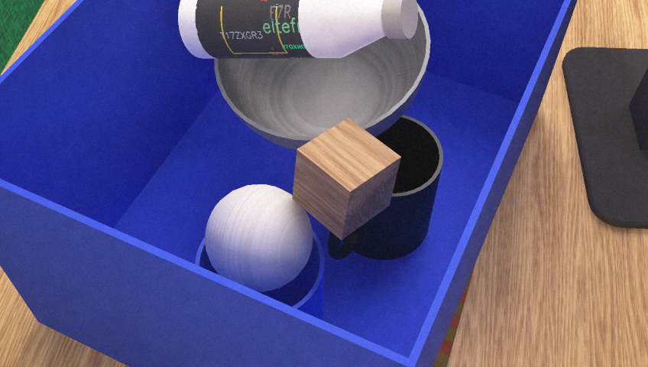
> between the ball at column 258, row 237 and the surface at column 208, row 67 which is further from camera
the surface at column 208, row 67
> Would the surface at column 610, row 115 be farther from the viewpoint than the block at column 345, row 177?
yes
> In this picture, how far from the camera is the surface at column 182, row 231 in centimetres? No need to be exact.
roughly 66 centimeters
